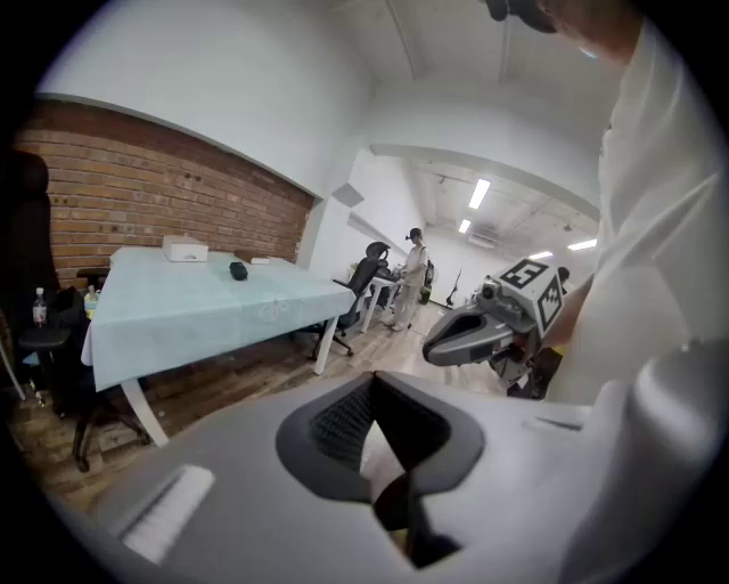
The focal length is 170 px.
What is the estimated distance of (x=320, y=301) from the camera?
89.5cm

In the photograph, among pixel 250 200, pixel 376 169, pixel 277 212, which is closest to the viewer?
pixel 250 200

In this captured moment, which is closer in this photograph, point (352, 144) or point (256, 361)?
point (256, 361)

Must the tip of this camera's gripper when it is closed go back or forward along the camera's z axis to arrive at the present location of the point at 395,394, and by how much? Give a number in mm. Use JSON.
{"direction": "back", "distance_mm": 28}

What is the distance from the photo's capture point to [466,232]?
5.19 metres

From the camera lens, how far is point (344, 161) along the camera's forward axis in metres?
1.44

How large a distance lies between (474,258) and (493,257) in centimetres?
69.5

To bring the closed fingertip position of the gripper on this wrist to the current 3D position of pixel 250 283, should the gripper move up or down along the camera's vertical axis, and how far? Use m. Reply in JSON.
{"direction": "up", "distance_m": 0.086}

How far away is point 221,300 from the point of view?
0.46 m

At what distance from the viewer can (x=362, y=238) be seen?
285.7cm

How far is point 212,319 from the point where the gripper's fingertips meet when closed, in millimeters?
559

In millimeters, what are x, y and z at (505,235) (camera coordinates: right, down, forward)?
(4340, -1734, 4413)

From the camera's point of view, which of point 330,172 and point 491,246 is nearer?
point 330,172

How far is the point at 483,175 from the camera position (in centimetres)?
241.9

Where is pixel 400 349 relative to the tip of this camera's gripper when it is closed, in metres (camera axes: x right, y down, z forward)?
(0.429, 0.715, 2.043)

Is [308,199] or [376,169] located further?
[376,169]

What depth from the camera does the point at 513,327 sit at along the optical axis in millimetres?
162

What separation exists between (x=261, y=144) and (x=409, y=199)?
3498mm

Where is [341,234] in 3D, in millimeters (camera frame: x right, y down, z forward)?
(-295, -650, 1915)

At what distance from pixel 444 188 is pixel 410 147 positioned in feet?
9.09

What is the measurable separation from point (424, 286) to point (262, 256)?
93.62 inches

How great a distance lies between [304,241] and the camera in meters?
1.68

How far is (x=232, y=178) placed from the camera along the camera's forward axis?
0.88 metres

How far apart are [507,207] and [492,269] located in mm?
2481

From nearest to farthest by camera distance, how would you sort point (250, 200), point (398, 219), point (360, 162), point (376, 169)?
1. point (250, 200)
2. point (360, 162)
3. point (376, 169)
4. point (398, 219)

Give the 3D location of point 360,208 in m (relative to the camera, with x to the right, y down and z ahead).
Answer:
(-0.083, -1.084, 2.127)

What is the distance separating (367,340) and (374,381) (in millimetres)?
2094
